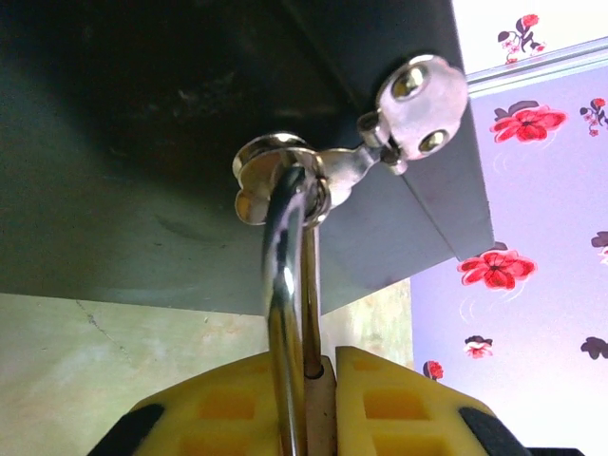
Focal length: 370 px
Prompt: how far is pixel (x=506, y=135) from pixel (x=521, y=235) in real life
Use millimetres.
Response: 194

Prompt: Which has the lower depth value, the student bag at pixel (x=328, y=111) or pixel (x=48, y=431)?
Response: not in view

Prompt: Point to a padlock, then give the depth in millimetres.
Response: (x=283, y=285), 49 mm

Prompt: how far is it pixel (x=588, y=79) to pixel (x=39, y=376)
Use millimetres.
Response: 854

